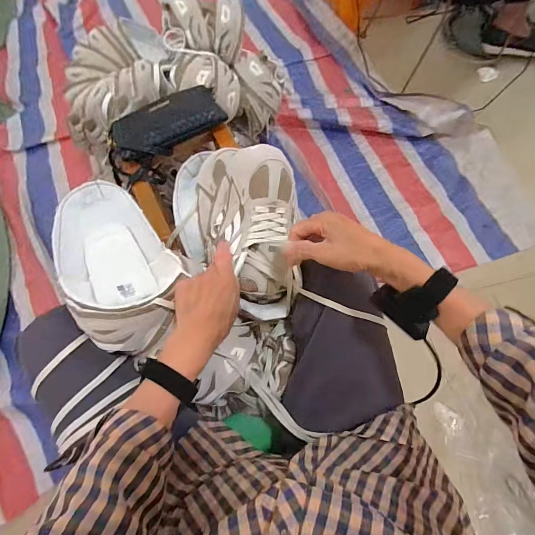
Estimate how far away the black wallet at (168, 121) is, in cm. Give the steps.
Edges: (111, 146), (214, 98)
True size ≈ 22.4 cm
Size in pixels = sqrt((214 - 111)^2 + (146 - 98)^2) = 114 px
Focal length ≈ 320 px
Distance from the camera = focal length * true size / size in pixels = 320 * 22.4 / 114 = 62.9 cm
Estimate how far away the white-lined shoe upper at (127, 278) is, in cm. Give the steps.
Edges: (108, 181), (109, 353)
True size ≈ 24.8 cm
Size in pixels = sqrt((109 - 108)^2 + (353 - 181)^2) = 172 px
Distance from the camera = focal length * true size / size in pixels = 320 * 24.8 / 172 = 46.1 cm
